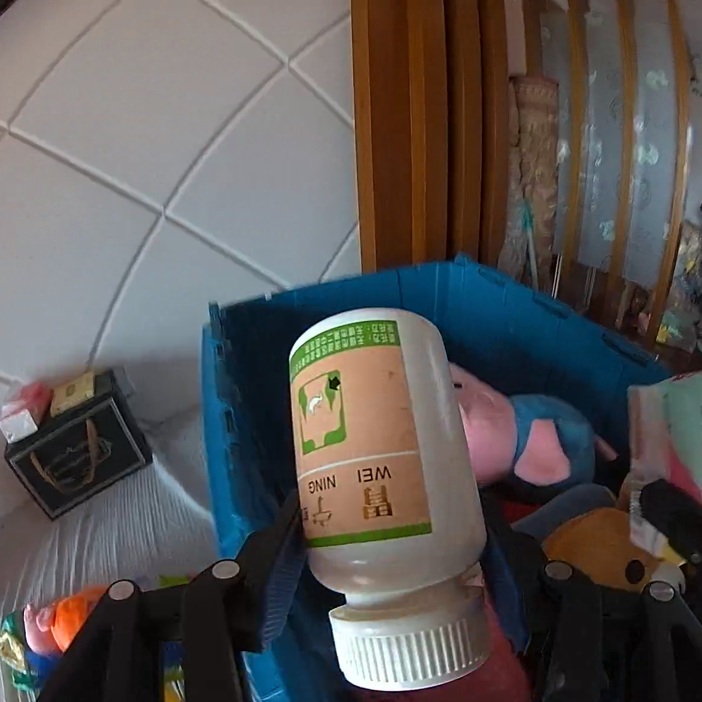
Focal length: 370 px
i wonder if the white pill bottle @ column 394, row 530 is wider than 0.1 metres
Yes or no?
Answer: No
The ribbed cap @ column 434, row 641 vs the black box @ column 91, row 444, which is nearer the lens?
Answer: The ribbed cap sits closer.
